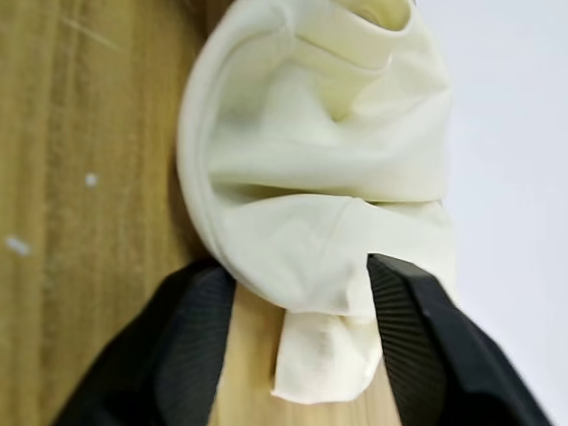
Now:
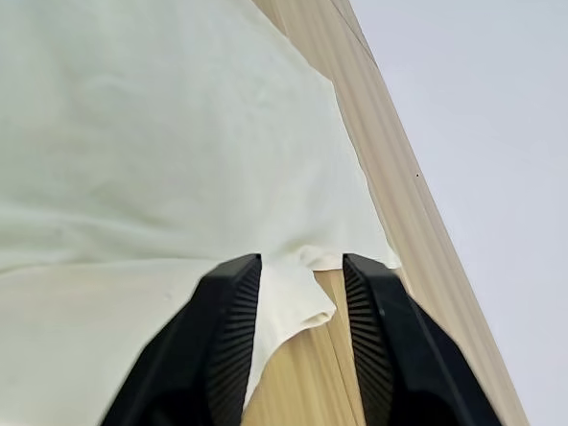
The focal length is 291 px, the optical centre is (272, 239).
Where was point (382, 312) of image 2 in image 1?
on the gripper
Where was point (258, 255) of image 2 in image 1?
on the gripper
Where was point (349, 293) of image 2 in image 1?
on the gripper
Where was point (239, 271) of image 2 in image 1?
on the gripper
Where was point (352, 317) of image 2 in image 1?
on the gripper
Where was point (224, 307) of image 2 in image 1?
on the gripper
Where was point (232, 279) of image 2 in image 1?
on the gripper
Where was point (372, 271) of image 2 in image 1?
on the gripper
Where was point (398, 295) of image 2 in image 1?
on the gripper
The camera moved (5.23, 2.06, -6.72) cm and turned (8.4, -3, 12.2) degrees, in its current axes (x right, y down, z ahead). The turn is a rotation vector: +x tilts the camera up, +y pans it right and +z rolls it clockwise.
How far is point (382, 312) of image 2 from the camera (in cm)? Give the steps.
Match in image 1: it moves with the camera, so can't triangulate
Depth ≈ 6.4 cm
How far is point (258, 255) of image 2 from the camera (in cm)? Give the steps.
Match in image 1: it moves with the camera, so can't triangulate
Depth ≈ 9.1 cm
